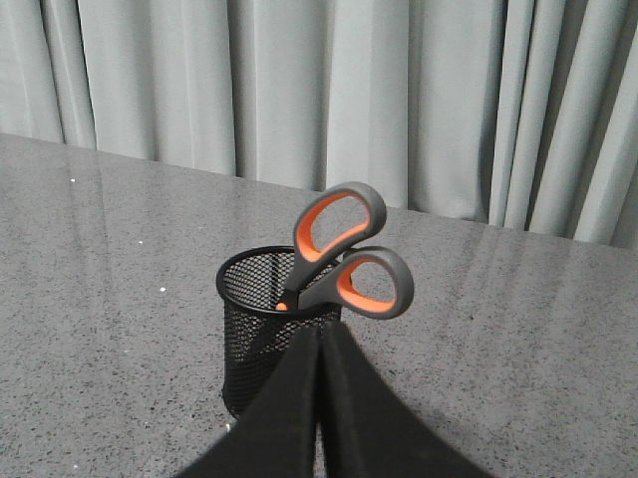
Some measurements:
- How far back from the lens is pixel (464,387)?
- 14.8 inches, roughly.
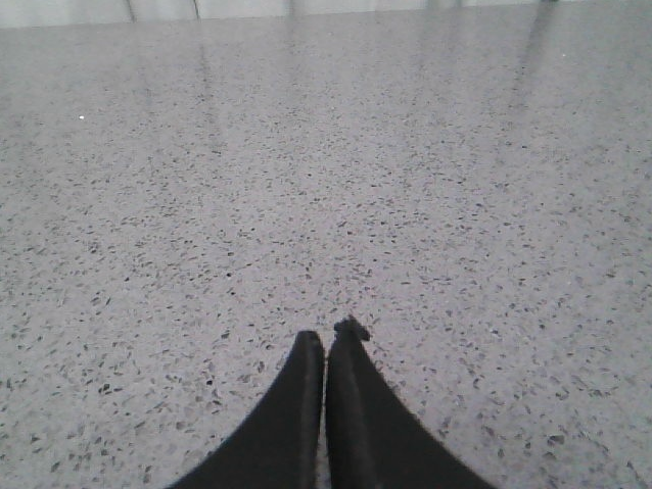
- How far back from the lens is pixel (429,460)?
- 2.7 inches, roughly.
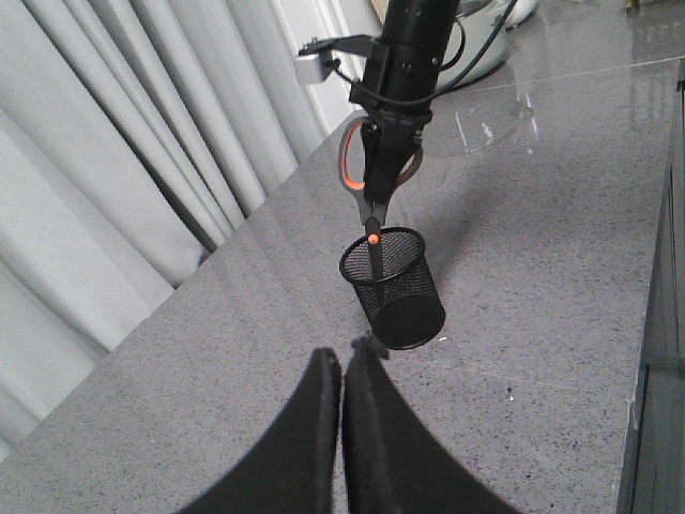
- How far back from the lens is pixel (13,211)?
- 24.7 inches, roughly.
